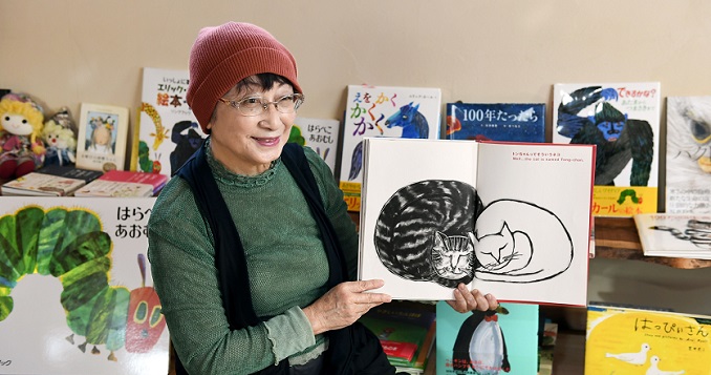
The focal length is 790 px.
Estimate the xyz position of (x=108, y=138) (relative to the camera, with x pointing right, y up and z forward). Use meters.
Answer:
(-0.83, 0.17, 2.68)

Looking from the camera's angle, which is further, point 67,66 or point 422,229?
point 67,66

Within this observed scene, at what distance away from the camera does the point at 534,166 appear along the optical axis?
162cm

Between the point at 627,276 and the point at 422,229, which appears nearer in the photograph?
the point at 422,229

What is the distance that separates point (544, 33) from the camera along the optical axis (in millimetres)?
2334

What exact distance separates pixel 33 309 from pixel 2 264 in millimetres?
171

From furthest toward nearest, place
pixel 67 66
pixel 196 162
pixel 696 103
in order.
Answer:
pixel 67 66 → pixel 696 103 → pixel 196 162

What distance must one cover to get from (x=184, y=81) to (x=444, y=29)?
0.87 metres

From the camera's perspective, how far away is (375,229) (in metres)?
1.64

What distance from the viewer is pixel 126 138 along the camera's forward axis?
2.70 meters

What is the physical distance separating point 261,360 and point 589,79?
4.56 ft

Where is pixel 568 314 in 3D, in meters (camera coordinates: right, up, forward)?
(0.71, -0.42, 2.64)

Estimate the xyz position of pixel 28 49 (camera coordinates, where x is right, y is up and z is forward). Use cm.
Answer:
(-111, 47, 270)

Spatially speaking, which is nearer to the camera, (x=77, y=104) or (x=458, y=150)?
(x=458, y=150)

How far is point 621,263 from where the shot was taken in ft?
8.22

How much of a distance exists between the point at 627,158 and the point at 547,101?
0.29 m

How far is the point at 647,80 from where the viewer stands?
2309 millimetres

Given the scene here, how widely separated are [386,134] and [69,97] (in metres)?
1.10

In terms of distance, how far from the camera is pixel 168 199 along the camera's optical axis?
4.90 feet

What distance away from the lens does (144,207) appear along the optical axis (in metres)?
2.43

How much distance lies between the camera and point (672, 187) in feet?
7.59

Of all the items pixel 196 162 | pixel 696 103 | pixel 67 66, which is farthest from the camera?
pixel 67 66

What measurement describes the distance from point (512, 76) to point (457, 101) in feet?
0.59
